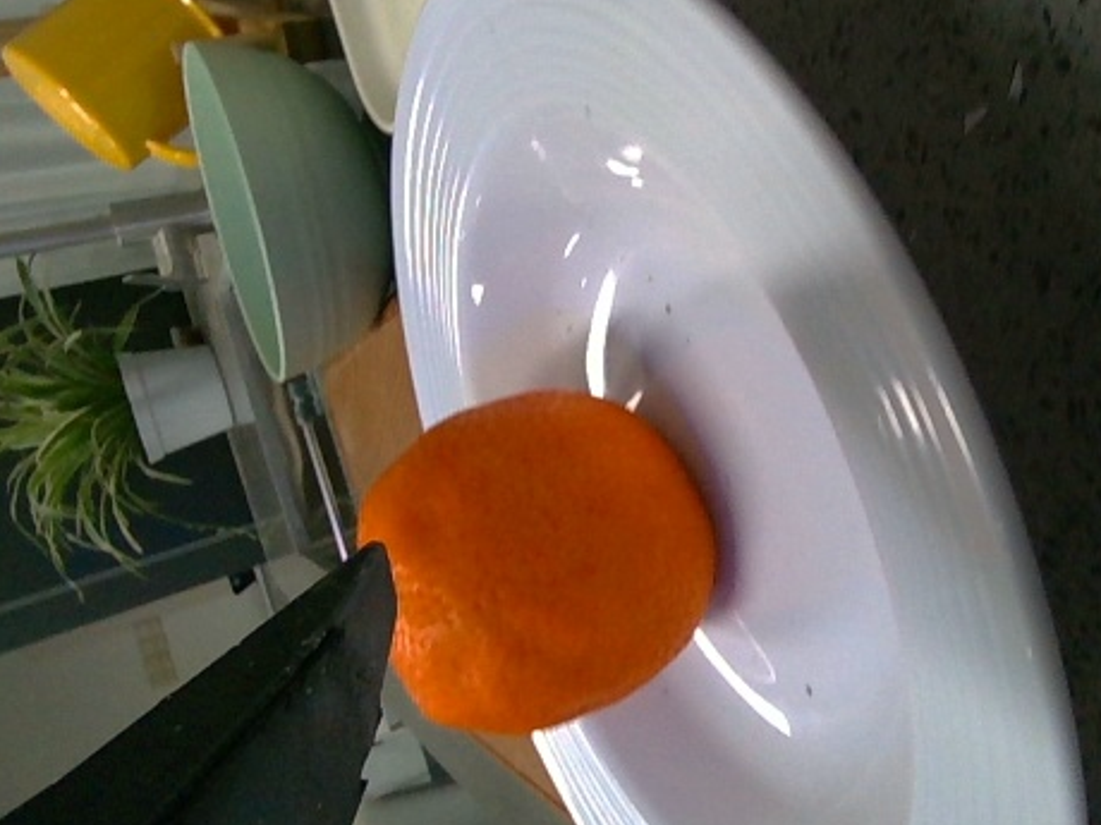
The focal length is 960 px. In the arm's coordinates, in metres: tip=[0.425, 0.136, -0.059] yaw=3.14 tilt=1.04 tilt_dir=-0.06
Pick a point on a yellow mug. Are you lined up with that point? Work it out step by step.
Yellow mug: pixel (99, 60)
Spot straight below the gripper: (882, 521)
Error right in the image ≈ -0.427 m
Error up in the image ≈ -0.013 m (measured in the arm's xy plane; from this camera angle, the point appears above the landing spot)
Image right, in the arm's axes = (cos(yaw), sin(yaw)) = (cos(3.14), sin(3.14)) = (-1.000, 0.002)
Image up, in the arm's axes = (-sin(yaw), cos(yaw)) = (-0.002, -1.000)
Move = error right × image right + error up × image up = -0.427 × (-1.000, 0.002) + (-0.013) × (-0.002, -1.000) = (0.427, 0.012) m
Target = tip + move = (0.425, 0.136) + (0.427, 0.012) = (0.852, 0.148) m
Distance to move = √(0.427² + 0.012²) = 0.427 m
Lined up (within 0.02 m)? 0.427 ≥ 0.02, so no
